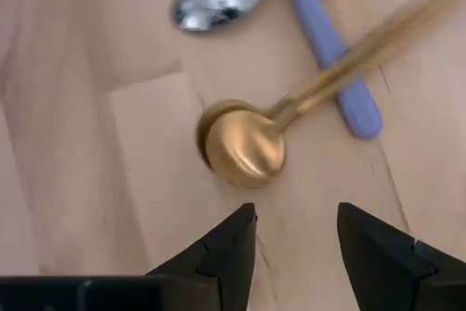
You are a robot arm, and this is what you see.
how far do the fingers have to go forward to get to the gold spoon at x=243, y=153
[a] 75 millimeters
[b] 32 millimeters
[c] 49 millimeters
b
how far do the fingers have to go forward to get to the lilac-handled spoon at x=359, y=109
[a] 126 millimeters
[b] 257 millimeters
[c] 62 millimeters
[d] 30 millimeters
c
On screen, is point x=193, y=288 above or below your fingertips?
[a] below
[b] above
a
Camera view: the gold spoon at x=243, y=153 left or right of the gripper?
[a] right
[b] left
b
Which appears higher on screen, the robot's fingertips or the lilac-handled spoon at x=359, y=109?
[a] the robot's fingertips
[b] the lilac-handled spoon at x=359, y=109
b
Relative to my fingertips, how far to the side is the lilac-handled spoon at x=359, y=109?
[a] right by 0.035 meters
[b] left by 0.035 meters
a
